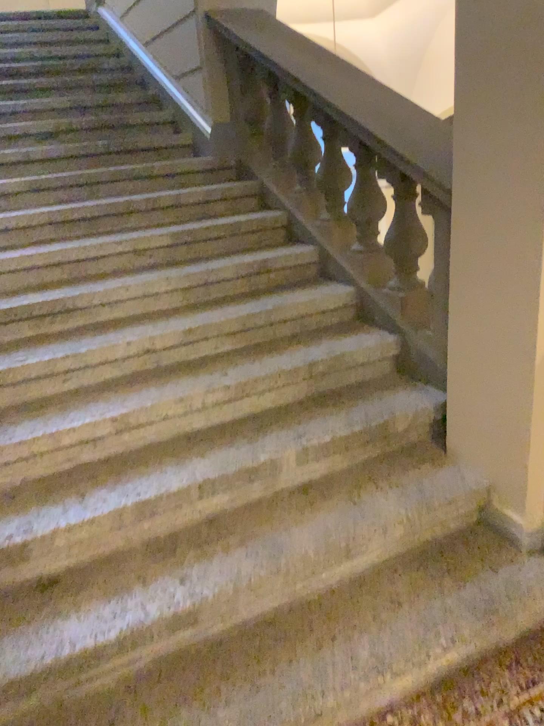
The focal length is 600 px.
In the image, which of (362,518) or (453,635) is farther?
(362,518)

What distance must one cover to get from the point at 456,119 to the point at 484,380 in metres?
0.81

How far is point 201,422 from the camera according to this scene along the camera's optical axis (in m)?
2.23

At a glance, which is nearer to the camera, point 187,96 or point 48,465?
point 48,465

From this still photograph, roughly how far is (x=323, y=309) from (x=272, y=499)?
3.28 feet

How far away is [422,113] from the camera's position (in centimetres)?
249

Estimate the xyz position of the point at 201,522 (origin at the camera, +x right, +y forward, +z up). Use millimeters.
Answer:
(-227, 1971, -544)

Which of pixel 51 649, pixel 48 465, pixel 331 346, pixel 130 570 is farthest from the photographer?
pixel 331 346

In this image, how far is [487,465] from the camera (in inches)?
79.5

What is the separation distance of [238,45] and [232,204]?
0.87m

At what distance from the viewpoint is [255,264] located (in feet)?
9.92

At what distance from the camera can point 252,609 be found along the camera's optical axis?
1.71 metres

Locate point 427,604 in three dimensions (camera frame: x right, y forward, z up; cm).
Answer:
(46, 177, -73)

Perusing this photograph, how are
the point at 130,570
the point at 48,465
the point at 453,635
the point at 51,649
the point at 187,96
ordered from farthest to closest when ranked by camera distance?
the point at 187,96 → the point at 48,465 → the point at 130,570 → the point at 453,635 → the point at 51,649

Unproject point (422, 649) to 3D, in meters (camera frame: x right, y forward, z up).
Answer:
(0.41, 1.62, -0.79)

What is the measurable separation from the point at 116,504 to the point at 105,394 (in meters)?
0.56

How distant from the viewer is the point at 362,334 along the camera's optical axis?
265cm

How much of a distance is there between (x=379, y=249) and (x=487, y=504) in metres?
1.21

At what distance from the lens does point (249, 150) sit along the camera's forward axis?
3.60 metres

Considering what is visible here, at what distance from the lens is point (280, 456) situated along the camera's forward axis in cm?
206

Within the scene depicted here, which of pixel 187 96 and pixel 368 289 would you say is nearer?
pixel 368 289

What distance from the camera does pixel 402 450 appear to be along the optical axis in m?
2.28

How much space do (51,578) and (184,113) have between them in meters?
3.04
